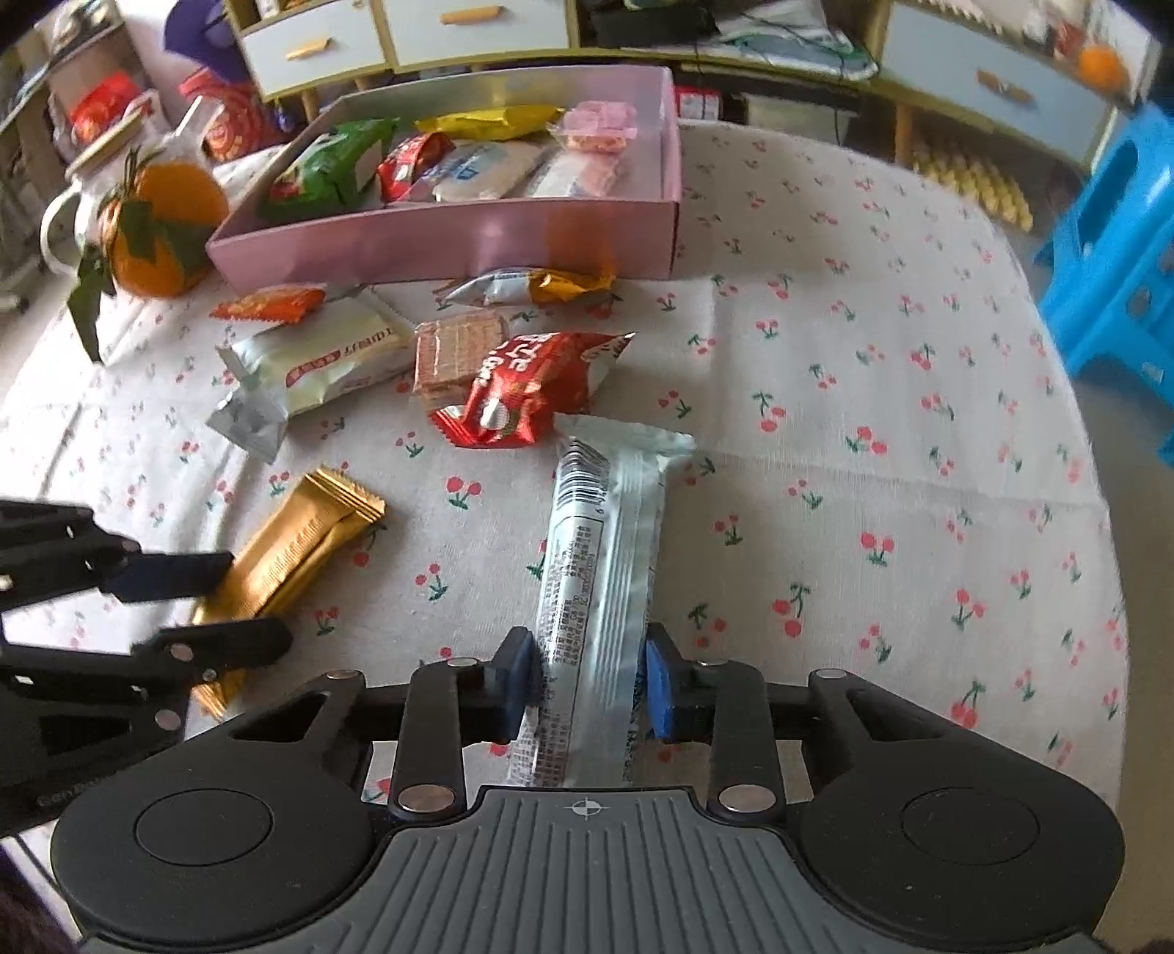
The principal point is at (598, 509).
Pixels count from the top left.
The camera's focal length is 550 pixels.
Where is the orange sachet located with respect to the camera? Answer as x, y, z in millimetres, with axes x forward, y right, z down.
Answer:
[201, -142, -90]
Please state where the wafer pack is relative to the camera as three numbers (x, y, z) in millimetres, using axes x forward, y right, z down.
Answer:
[204, -52, -62]
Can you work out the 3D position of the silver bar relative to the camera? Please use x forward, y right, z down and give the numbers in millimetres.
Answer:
[136, 4, 15]
